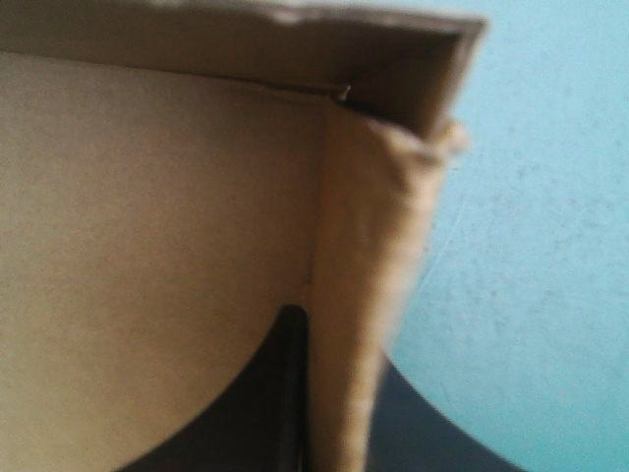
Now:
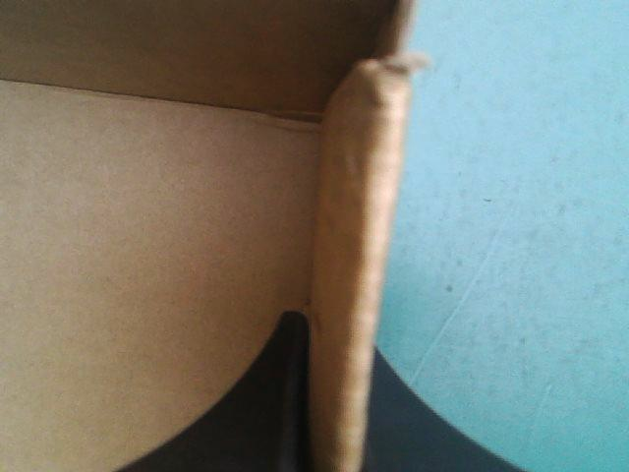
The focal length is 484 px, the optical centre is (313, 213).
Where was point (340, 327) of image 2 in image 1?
on the gripper
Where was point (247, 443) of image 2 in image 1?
on the gripper
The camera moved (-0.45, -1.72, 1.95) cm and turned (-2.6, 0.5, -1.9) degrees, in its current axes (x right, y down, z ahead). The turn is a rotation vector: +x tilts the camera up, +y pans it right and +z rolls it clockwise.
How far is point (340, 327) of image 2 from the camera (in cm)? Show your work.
In image 1: it moves with the camera, so can't triangulate
Depth by eye ≈ 10.5 cm
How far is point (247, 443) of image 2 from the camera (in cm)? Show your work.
In image 1: it moves with the camera, so can't triangulate
Depth by eye ≈ 6.5 cm
